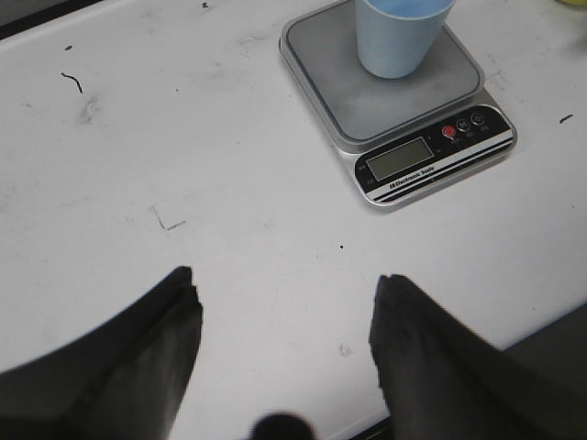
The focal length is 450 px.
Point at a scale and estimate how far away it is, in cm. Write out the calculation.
Location: (415, 133)
Opposite edges: (326, 128), (466, 51)
Size in pixels = √((466 - 326)² + (128 - 51)²) = 160 px
True size ≈ 14.5 cm
Distance from the camera = focal length · true size / size in pixels = 450 · 14.5 / 160 = 40.8 cm
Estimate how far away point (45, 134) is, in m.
0.427
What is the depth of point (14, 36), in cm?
47.5
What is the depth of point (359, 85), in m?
0.393
